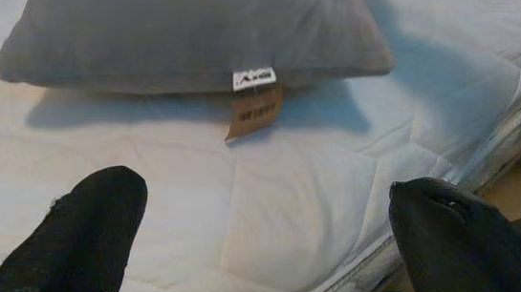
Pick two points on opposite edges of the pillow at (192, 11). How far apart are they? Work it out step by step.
True size ~ 22.5 cm
Endpoints: (23, 11), (369, 11)
Size in pixels = 369 - 23 = 346 px
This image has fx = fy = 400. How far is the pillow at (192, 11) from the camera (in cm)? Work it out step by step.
Distance = focal length * true size / size in pixels = 400 * 22.5 / 346 = 26.0 cm
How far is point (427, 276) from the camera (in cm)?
8.3
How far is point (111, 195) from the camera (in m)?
0.09
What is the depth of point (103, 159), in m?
0.30
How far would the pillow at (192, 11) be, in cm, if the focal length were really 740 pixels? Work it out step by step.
Distance = focal length * true size / size in pixels = 740 * 22.5 / 346 = 48.1 cm
